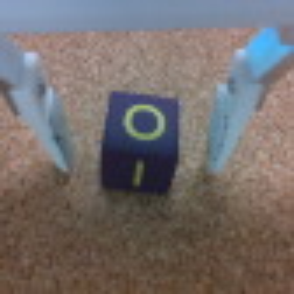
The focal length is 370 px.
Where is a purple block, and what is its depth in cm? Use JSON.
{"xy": [141, 145], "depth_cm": 16.1}
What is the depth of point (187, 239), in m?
0.173
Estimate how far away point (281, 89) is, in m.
0.245
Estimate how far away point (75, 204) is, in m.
0.178
